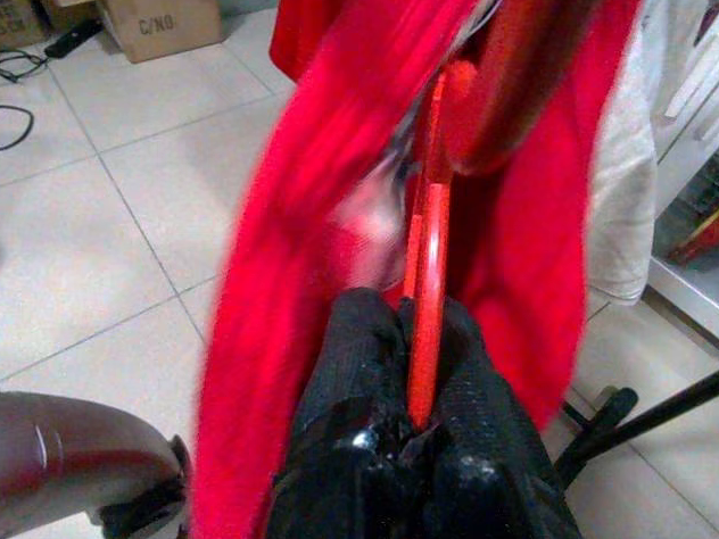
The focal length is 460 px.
(1) Is the surface at <370, 141> more in the foreground than the surface at <489, 109>? (yes/no)
Solution: No
(2) Figure out whether the surface at <369, 343> or the surface at <694, 147> is nearer the camera.
Solution: That would be the surface at <369, 343>.
(3) In this picture, how far from the camera is the surface at <468, 415> (cm)?
Solution: 6.1 centimeters.
(4) I want to know how far the surface at <56, 308> is from the surface at <694, 147>. Answer in cm.
Solution: Somewhere around 116.6 centimeters.
